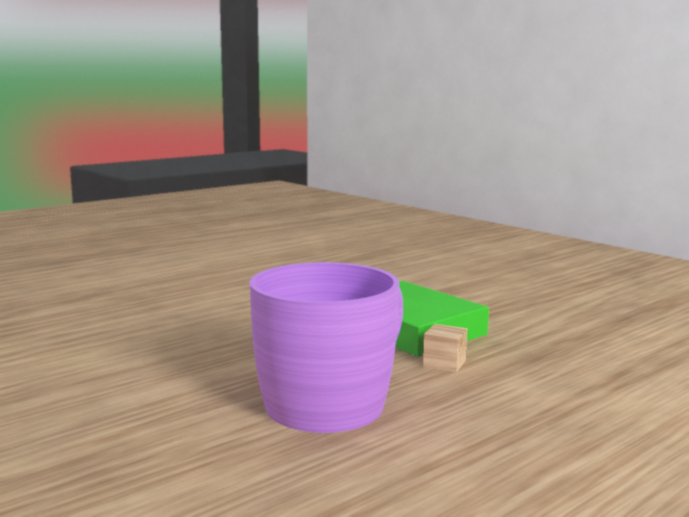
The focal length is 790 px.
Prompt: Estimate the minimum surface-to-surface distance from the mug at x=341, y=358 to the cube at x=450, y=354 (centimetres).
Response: 2.4 cm

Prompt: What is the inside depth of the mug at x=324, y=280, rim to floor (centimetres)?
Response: 8.4 cm

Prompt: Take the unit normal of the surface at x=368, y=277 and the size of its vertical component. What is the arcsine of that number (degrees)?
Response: 0 degrees

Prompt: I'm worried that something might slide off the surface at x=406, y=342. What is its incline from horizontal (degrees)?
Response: 90 degrees

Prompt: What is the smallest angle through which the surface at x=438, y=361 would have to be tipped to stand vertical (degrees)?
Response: 0 degrees

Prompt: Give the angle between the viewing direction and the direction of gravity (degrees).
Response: 76 degrees

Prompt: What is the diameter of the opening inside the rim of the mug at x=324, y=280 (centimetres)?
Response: 8.9 cm

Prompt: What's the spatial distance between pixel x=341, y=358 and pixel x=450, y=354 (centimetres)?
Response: 14.1 cm

